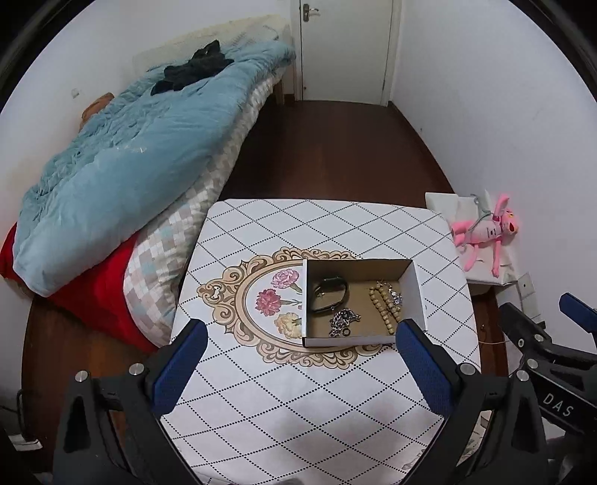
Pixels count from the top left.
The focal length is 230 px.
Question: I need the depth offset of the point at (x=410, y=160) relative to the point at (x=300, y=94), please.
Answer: -0.483 m.

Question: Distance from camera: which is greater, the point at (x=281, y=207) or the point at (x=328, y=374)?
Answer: The point at (x=281, y=207).

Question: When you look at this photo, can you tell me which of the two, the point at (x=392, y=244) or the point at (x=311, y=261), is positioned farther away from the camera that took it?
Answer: The point at (x=392, y=244).

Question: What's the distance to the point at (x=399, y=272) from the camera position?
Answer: 0.367 m.

